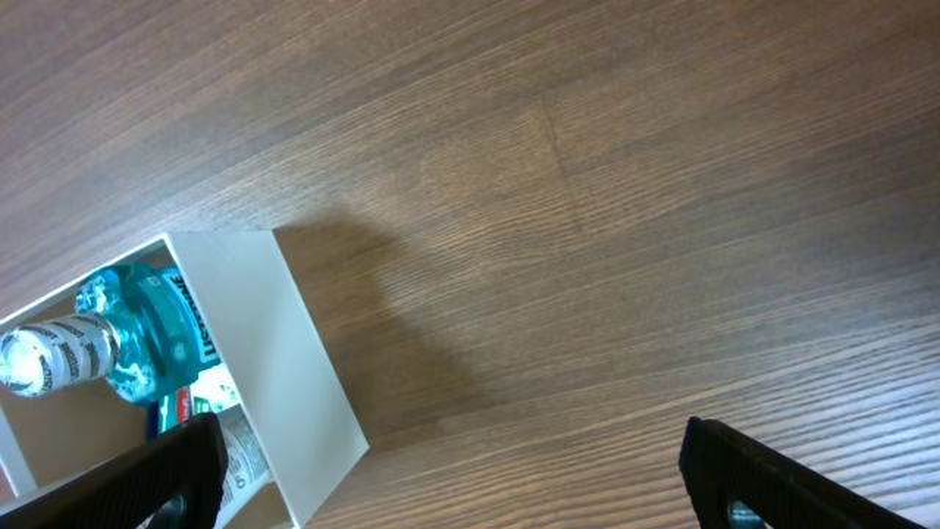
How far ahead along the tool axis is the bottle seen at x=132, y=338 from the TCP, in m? Close to 0.123 meters.
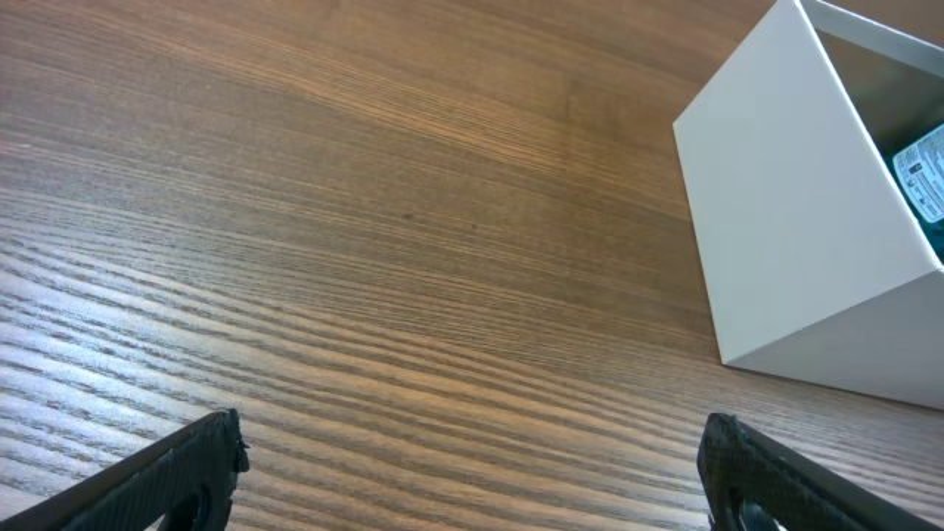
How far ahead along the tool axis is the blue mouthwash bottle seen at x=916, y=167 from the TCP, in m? Close to 0.232 meters.
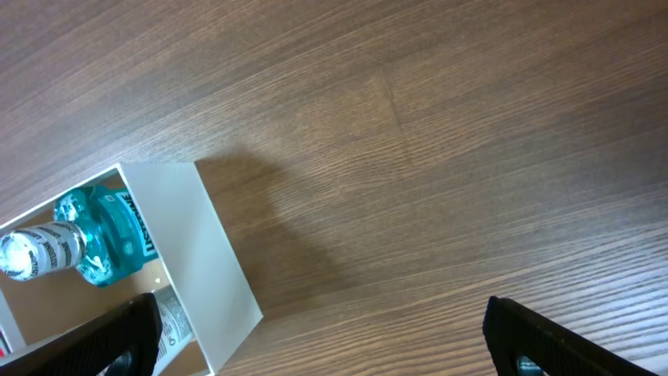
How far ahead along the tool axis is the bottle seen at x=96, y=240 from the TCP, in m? Close to 0.125 meters.
